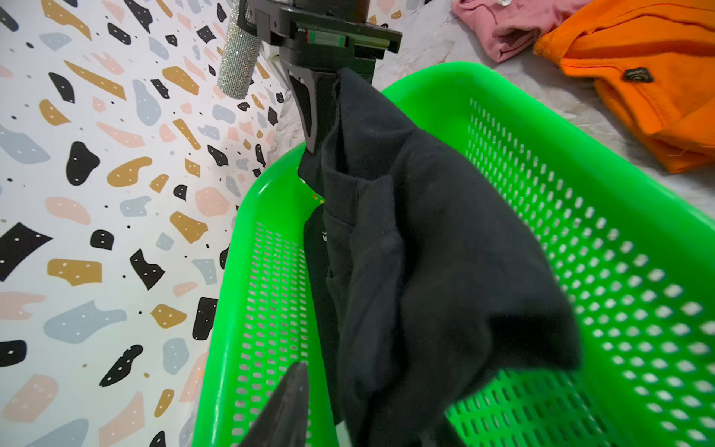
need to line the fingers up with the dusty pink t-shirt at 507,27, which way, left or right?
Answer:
right
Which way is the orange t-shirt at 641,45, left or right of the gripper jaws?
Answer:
right
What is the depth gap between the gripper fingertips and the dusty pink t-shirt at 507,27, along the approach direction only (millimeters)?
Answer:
335mm
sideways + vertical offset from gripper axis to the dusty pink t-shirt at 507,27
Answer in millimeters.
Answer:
right 199mm / up 162mm
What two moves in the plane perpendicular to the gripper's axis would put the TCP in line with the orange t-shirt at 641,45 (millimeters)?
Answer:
right 273mm / up 128mm
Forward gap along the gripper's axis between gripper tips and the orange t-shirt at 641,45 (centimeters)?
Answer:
22.3cm
